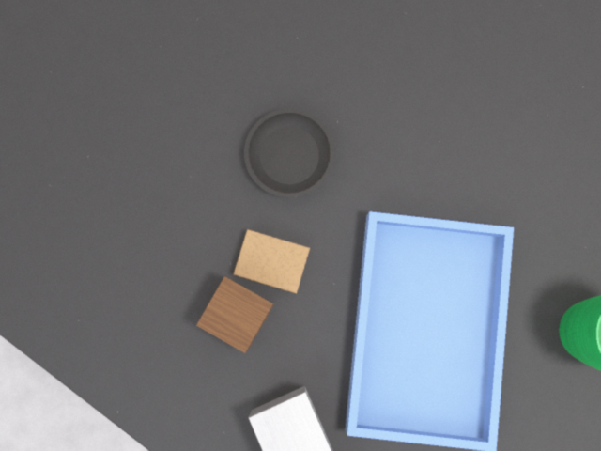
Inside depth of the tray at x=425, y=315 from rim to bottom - 1 inch
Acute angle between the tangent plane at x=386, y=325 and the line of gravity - 90°
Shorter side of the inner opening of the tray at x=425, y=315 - 5 inches
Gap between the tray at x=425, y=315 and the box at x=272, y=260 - 2 inches
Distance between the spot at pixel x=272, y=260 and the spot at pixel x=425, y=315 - 7 inches
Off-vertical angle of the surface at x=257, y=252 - 90°
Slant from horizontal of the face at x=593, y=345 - 90°
